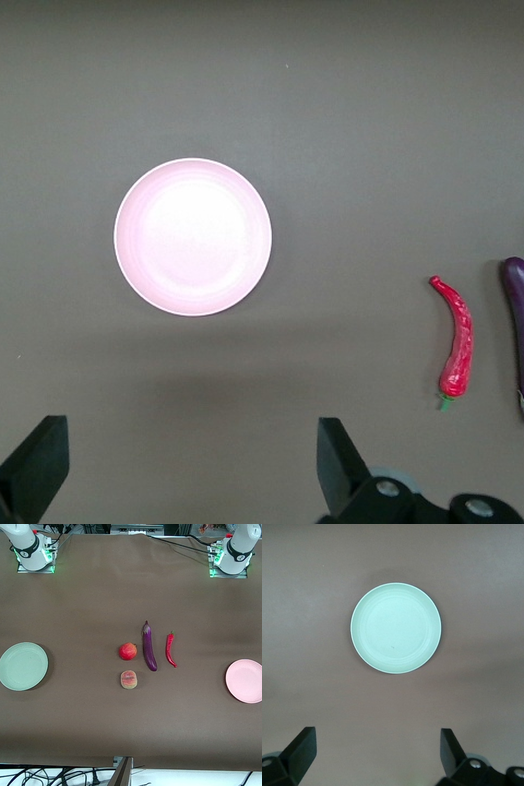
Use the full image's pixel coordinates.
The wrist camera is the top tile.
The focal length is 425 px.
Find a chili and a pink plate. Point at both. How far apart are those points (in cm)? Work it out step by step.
Chili: at (459, 339), depth ≈ 54.3 cm
Pink plate: at (191, 237), depth ≈ 54.7 cm
Gap in the image plane ≈ 37.0 cm
Depth gap = 54.7 - 54.3 = 0.4 cm
Distance = √(gap in the image plane² + depth gap²) = √(37.0² + 0.4²) = 37.0 cm
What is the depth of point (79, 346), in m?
0.561
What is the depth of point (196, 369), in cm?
56.1
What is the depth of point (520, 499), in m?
0.571
